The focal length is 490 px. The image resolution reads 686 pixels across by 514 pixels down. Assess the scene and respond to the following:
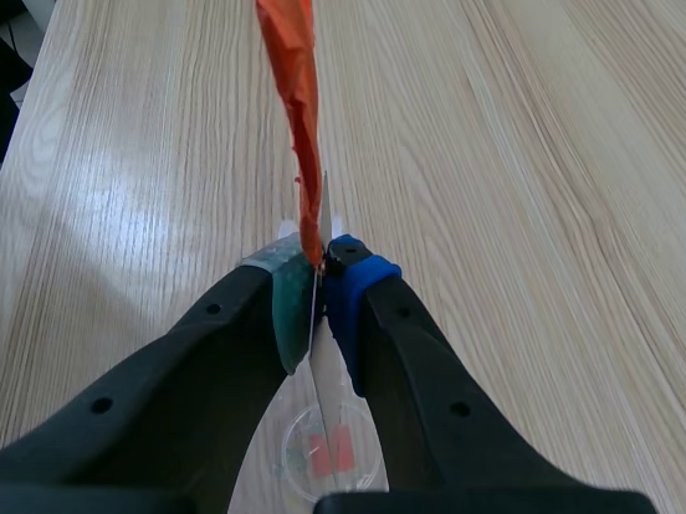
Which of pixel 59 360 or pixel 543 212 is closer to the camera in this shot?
pixel 59 360

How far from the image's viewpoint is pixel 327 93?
373mm

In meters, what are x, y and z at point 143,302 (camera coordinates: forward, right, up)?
(0.289, -0.116, -0.026)

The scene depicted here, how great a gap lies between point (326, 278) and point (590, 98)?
1.074ft

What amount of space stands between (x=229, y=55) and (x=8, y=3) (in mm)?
1702

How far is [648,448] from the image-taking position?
8.88 inches

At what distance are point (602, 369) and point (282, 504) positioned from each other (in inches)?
6.83

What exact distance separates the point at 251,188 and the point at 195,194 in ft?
0.123

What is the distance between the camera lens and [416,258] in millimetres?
291

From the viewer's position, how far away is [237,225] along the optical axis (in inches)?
12.33

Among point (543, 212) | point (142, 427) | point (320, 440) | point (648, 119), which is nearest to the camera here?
point (142, 427)

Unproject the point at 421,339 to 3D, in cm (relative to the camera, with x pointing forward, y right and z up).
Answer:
(7.9, 1.3, -1.3)

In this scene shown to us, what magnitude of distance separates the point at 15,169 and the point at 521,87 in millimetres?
375

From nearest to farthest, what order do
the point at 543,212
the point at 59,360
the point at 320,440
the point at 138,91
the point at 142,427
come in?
the point at 142,427 < the point at 320,440 < the point at 59,360 < the point at 543,212 < the point at 138,91

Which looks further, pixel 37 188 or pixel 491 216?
pixel 37 188

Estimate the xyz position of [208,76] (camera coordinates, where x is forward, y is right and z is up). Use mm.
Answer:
(391, -108, 146)

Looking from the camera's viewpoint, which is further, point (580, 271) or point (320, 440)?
point (580, 271)

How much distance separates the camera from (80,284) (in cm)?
29.8

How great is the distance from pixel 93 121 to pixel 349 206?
21.4 centimetres

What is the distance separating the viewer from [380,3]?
43.1 cm

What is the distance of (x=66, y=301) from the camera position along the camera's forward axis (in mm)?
293

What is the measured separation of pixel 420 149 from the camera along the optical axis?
33.6cm

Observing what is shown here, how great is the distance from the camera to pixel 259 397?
0.100 m
